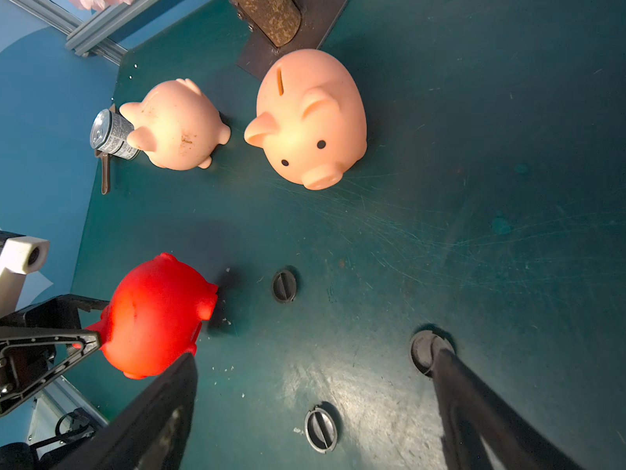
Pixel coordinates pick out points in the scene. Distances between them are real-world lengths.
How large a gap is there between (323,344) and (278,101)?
0.221 m

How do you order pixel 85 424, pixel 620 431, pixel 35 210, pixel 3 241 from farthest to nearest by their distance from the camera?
pixel 35 210 → pixel 85 424 → pixel 3 241 → pixel 620 431

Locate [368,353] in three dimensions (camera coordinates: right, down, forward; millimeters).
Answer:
(52, 103, 254)

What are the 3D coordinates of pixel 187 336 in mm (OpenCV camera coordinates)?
(-138, 102, 290)

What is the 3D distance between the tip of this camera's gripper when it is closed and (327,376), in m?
0.193

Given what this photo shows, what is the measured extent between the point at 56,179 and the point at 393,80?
732mm

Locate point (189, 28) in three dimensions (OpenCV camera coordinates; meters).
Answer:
(-0.251, -0.390, 0.510)

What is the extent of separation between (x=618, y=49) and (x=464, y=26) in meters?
0.117

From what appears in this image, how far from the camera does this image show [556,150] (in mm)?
206

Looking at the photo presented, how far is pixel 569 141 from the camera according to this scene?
20.3 cm

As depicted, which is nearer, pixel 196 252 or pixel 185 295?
pixel 185 295

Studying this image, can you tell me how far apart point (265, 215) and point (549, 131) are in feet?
0.940

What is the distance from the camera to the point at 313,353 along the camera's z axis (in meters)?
0.281

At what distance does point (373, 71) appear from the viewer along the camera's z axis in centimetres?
29.3

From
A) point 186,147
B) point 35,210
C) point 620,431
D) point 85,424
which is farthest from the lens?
point 35,210

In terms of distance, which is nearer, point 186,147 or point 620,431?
point 620,431

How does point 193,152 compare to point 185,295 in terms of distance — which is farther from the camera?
point 193,152

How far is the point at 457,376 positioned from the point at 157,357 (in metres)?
0.287

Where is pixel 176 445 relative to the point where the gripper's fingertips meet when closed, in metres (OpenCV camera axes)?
(-0.043, 0.017, -0.010)

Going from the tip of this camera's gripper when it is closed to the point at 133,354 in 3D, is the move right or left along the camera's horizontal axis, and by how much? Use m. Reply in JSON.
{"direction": "left", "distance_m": 0.180}

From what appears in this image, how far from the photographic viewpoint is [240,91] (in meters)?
0.402

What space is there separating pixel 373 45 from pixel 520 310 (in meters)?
0.287

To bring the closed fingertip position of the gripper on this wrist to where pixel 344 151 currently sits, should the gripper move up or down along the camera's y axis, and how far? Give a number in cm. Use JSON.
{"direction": "up", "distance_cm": 11.4}

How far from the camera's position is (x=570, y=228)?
0.197 meters

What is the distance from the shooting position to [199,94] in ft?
1.171

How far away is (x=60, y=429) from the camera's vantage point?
490 mm

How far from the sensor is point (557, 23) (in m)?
0.216
